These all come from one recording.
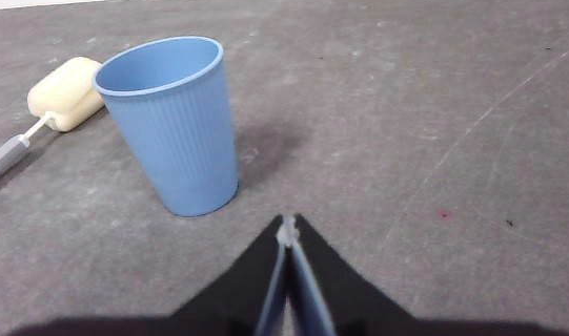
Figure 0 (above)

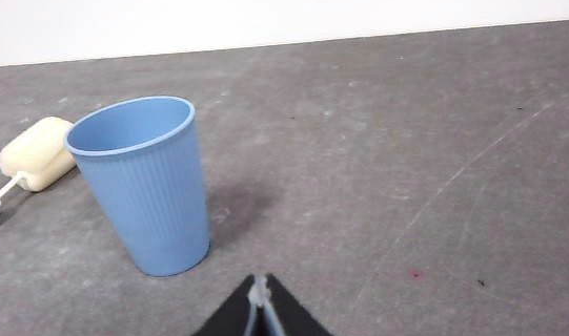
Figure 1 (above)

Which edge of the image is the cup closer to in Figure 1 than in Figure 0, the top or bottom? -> Bottom
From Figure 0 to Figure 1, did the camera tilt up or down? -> Up
